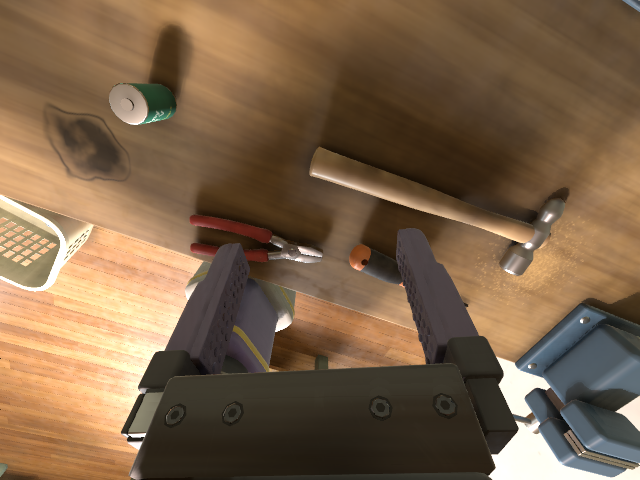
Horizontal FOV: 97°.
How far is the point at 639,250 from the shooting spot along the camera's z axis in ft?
1.27

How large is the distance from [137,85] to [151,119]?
28 millimetres

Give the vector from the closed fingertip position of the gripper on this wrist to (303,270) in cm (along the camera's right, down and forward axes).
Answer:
(-2.3, 3.8, 27.0)

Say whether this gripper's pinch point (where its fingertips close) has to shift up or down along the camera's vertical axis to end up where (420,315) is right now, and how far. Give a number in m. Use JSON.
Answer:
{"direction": "down", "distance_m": 0.021}

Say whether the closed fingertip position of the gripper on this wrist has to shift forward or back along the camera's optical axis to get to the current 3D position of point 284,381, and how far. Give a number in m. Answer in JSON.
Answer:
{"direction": "back", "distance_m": 0.065}

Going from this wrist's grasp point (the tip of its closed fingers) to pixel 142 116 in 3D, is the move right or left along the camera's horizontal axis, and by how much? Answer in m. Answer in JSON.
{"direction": "left", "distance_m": 0.157}

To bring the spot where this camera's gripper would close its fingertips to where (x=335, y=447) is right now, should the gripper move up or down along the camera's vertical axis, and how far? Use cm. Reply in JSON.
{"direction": "down", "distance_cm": 3.5}

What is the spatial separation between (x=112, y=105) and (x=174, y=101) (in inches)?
2.42

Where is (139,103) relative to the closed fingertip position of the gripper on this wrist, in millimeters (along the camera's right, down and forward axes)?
(-157, -124, 118)

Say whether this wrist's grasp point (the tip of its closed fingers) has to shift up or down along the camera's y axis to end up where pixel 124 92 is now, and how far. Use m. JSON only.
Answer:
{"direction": "up", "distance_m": 0.131}

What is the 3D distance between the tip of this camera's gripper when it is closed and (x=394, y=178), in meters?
0.22

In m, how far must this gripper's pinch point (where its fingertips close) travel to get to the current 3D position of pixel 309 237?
0.25

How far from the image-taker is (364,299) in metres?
0.42

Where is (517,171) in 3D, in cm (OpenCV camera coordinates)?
(23.2, -8.1, 33.5)

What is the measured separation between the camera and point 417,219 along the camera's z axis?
364mm

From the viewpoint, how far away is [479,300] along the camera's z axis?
1.400 ft

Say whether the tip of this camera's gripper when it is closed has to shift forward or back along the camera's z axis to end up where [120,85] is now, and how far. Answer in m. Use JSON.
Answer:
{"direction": "forward", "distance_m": 0.111}

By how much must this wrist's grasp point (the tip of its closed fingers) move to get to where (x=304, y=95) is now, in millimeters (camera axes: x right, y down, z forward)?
(-16, -155, 167)

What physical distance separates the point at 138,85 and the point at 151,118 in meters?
0.03

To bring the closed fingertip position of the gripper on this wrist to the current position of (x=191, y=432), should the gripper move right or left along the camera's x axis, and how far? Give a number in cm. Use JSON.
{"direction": "left", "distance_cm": 2.7}
